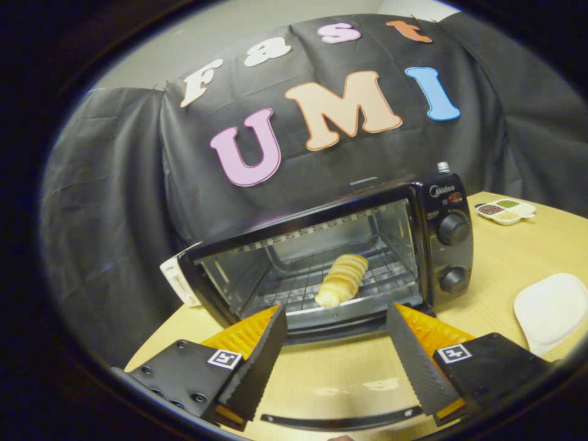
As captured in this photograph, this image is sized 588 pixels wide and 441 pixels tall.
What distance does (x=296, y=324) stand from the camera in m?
0.25

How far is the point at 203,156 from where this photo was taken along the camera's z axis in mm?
770

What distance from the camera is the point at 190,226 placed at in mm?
871

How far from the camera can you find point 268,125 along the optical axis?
25.99 inches

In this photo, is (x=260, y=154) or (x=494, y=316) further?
(x=260, y=154)

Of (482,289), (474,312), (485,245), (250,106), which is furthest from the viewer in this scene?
(250,106)

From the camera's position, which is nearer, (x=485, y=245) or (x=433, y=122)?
(x=485, y=245)

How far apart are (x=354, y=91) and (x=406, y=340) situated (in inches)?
30.63

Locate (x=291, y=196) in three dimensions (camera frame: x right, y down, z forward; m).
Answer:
(-0.010, -0.097, 0.716)

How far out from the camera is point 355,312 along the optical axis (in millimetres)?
229

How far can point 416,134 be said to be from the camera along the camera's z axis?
545 mm

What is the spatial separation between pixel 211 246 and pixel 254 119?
2.166 feet

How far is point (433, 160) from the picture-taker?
55.6 cm

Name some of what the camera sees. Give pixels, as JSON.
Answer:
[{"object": "toaster oven", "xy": [332, 258]}]

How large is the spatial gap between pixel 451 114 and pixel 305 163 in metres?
0.61

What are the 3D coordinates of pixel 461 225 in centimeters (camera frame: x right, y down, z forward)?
(15.7, 0.4, 14.2)

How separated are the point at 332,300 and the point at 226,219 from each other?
0.68 metres

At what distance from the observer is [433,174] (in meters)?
0.17
